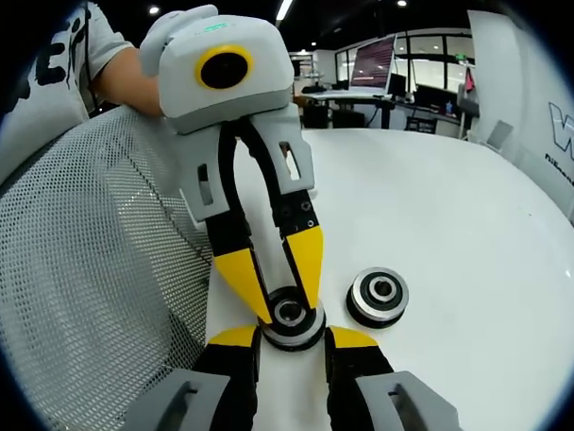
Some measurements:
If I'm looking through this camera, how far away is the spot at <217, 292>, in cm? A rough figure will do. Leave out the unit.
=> 15
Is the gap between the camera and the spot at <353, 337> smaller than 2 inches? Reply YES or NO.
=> NO.
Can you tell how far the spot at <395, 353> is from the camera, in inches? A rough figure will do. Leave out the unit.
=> 4
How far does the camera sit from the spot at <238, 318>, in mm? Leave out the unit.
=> 130
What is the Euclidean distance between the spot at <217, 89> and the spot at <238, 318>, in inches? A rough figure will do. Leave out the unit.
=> 6
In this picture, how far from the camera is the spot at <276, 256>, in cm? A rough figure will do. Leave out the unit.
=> 18
